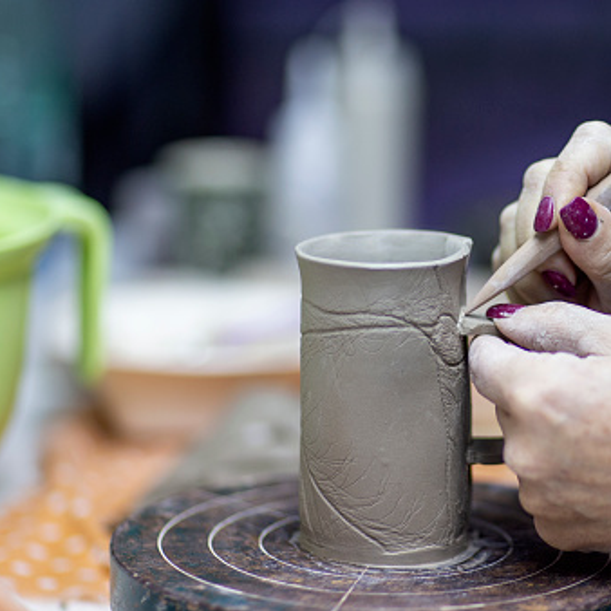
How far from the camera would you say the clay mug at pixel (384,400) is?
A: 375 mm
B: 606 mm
B: 606 mm

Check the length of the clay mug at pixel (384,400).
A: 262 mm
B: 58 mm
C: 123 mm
C: 123 mm

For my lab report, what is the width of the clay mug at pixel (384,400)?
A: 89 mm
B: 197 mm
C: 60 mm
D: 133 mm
C: 60 mm

